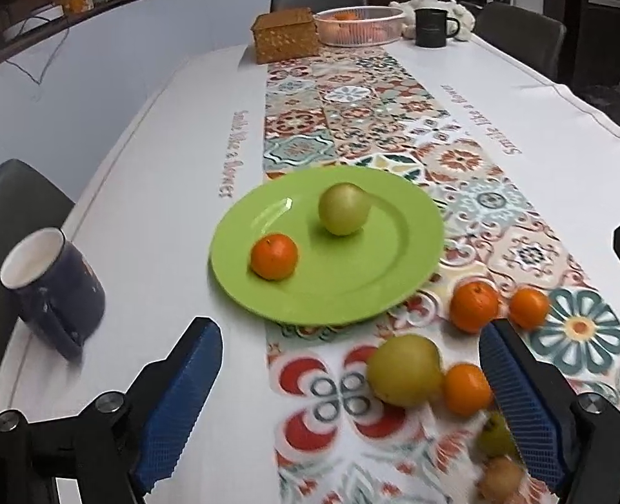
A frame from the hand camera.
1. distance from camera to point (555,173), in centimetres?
42.2 cm.
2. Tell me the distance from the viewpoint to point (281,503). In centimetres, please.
21.6 cm.
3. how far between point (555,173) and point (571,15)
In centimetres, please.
179.3 cm.
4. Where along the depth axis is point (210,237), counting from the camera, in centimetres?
42.2 cm.
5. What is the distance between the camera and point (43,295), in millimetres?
281 mm.
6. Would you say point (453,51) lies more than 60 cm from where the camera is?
Yes.
